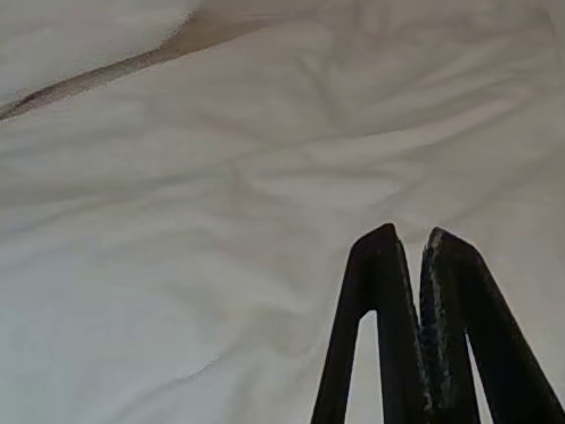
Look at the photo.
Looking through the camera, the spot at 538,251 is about thirty-eight centimetres away.
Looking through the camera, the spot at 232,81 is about fifty-six centimetres away.
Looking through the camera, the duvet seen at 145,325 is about thirty-eight centimetres away.
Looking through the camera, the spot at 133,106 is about fifty-two centimetres away.
